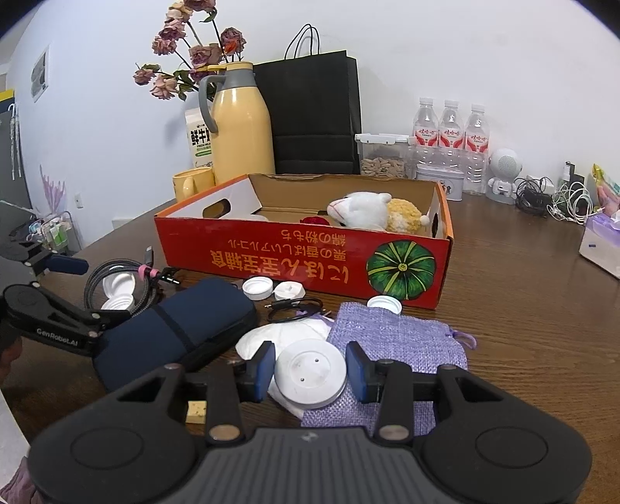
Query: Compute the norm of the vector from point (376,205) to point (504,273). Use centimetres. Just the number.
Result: 18.3
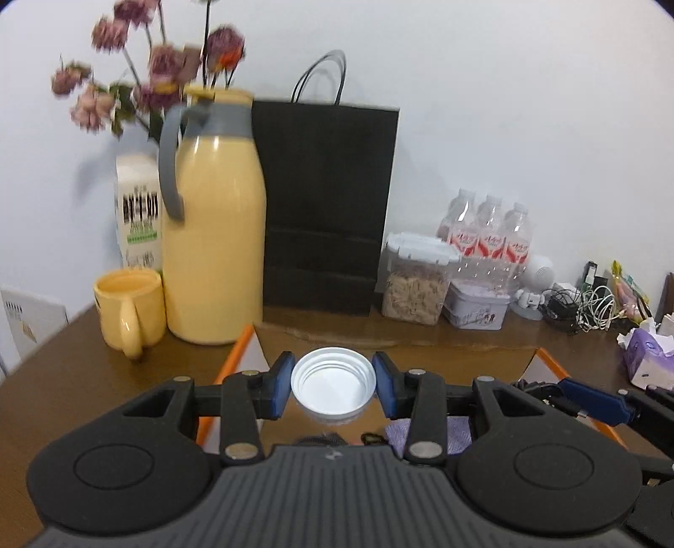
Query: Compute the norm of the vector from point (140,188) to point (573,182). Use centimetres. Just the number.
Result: 84.7
